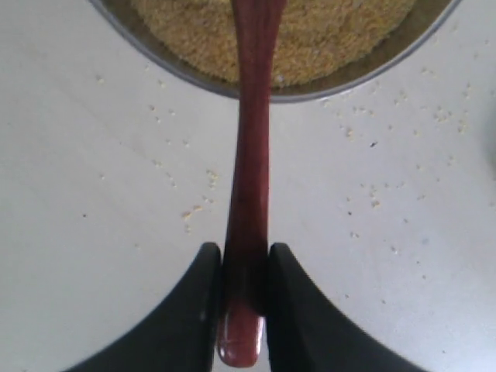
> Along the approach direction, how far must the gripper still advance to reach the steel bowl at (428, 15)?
4.0 cm ahead.
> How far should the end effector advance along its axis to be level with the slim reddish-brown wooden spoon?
Looks like 1.0 cm.
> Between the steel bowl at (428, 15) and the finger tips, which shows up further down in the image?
The finger tips are further down in the image.
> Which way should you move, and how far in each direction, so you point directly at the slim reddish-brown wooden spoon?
0.4 cm right and 7.4 cm up.
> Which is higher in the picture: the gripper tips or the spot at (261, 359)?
The gripper tips are higher in the picture.
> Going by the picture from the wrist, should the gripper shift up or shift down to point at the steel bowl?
Go up.
